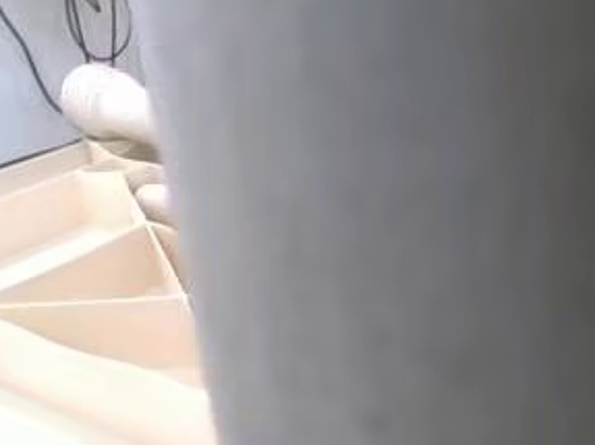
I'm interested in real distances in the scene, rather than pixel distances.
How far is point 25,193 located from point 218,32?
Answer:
Approximately 15.8in.
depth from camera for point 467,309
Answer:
Approximately 1.9in.
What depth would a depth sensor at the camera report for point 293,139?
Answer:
Approximately 2.0in.
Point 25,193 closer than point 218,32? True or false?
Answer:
False.
